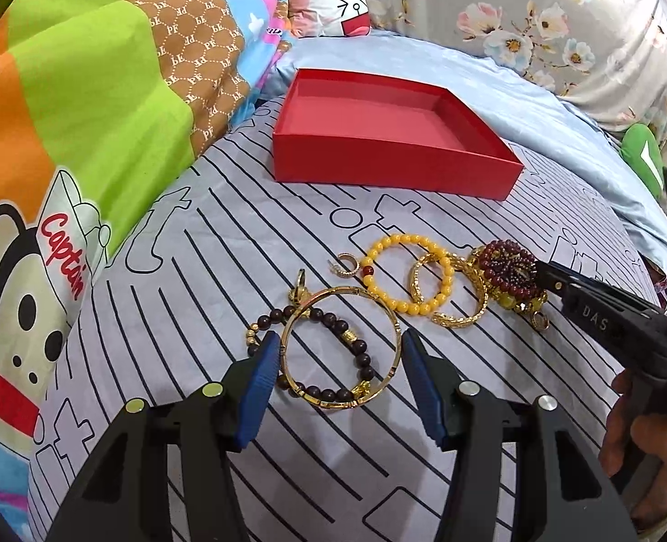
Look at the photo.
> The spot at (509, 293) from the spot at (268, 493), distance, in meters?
0.199 m
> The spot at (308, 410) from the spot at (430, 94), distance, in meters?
0.461 m
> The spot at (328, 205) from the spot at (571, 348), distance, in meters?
0.238 m
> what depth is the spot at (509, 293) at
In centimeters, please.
17.5 cm
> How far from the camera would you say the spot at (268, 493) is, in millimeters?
104 mm
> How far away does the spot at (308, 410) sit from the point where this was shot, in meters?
0.133 m
